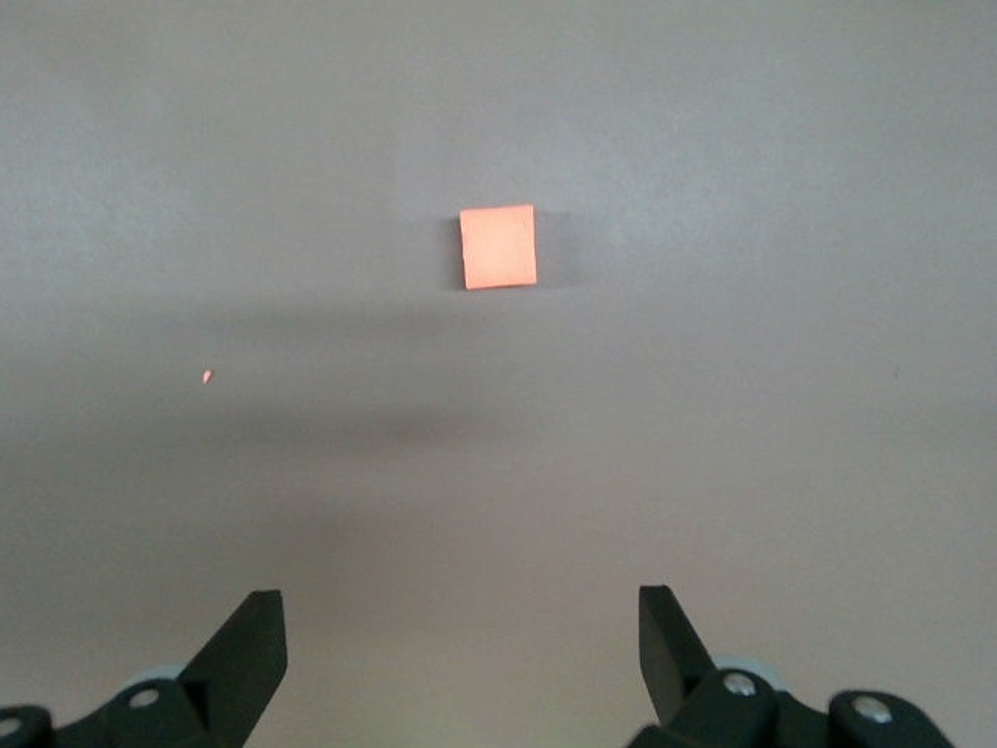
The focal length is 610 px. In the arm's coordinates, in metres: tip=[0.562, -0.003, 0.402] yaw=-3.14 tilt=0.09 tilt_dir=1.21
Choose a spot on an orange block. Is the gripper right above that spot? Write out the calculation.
Orange block: pixel (496, 234)
Going straight down, the gripper lands at: (501, 350)
Error right in the image: about -0.001 m
Error up in the image: about 0.105 m
Image right, in the arm's axes = (cos(yaw), sin(yaw)) = (cos(-3.14), sin(-3.14)) = (-1.000, -0.002)
Image up, in the arm's axes = (-sin(yaw), cos(yaw)) = (0.002, -1.000)
Move = error right * image right + error up * image up = -0.001 * (-1.000, -0.002) + 0.105 * (0.002, -1.000) = (0.001, -0.105) m
New position = tip + move = (0.562, -0.003) + (0.001, -0.105) = (0.563, -0.108) m
Distance to move = sqrt(0.001^2 + (-0.105)^2) = 0.105 m
Lined up (within 0.02 m)? 0.105 >= 0.02, so no
